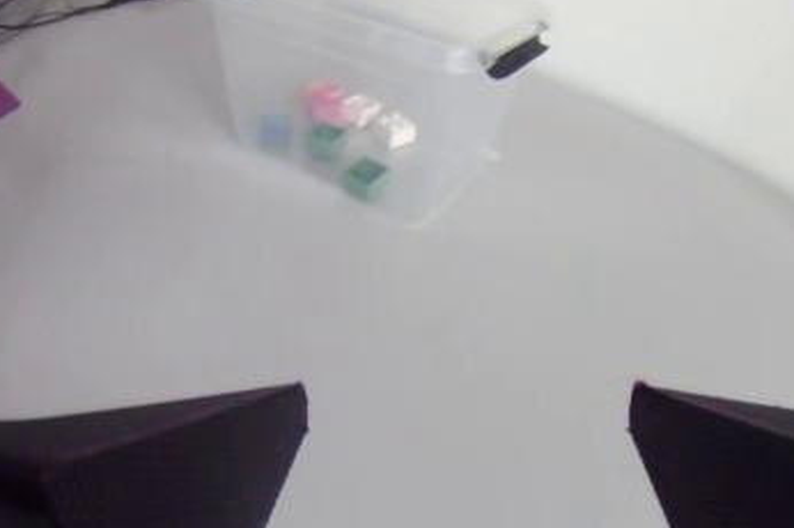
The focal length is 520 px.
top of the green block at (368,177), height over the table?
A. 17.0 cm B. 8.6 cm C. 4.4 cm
C
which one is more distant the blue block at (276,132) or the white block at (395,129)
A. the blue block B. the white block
A
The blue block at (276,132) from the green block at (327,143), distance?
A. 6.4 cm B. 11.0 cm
A
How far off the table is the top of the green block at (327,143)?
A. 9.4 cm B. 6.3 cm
B
